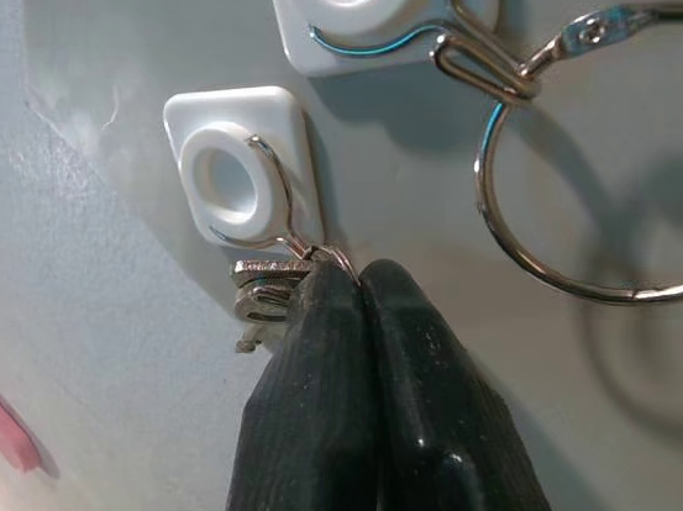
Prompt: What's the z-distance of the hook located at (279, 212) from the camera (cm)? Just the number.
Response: 11.6

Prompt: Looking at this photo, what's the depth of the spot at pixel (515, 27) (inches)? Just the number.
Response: 2.9

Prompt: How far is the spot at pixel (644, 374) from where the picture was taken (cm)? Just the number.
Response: 9.0

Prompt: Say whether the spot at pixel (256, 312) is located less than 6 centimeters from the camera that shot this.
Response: No.

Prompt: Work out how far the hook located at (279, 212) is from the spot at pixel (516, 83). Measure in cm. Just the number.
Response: 6.0

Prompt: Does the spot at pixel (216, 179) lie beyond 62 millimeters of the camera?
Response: Yes.

